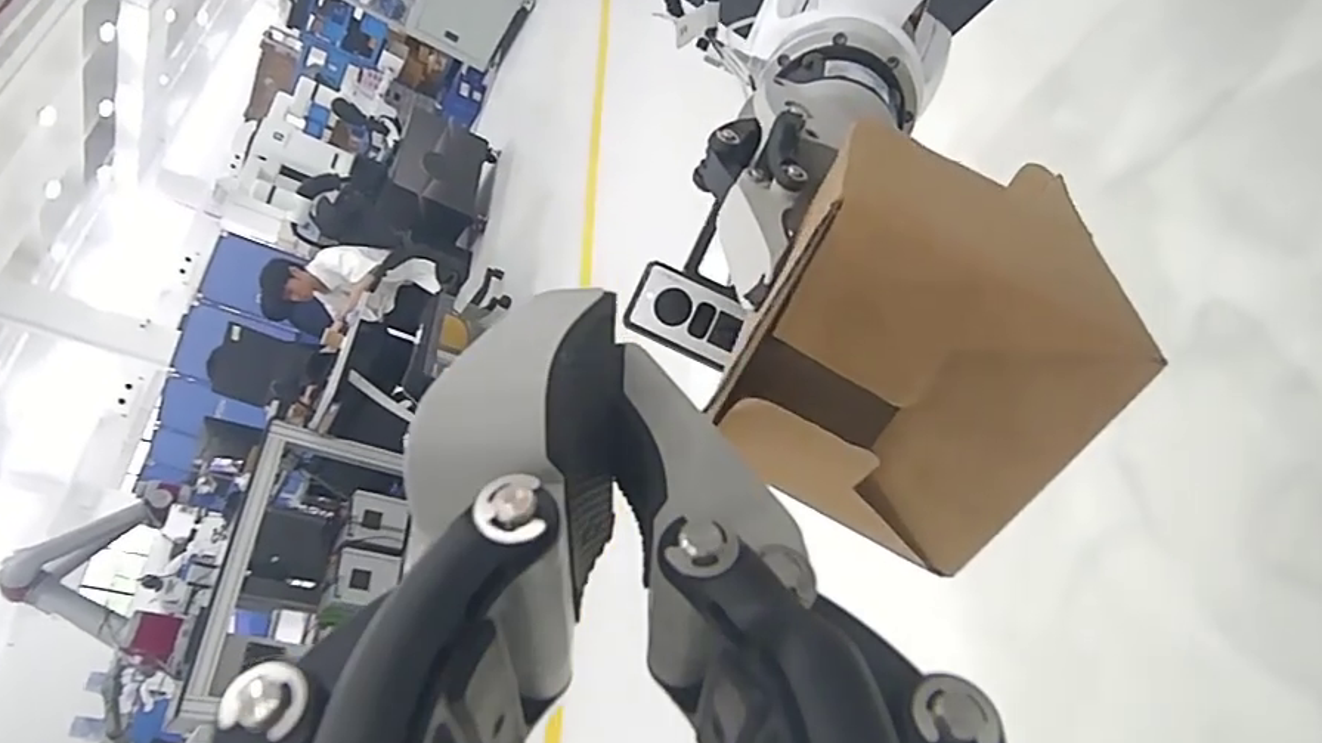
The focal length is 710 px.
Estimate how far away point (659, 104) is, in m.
2.787
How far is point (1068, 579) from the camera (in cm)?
36.7
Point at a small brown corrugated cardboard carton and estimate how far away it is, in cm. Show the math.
Position in the image: (940, 346)
Edges: (784, 261), (1099, 430)
Size in the image = √((1099 − 784)² + (430 − 261)²) = 357 px
Physical size ≈ 8.2 cm
Depth = focal length × physical size ÷ size in the image = 710 × 8.2 ÷ 357 = 16.3 cm
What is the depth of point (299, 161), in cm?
446.5
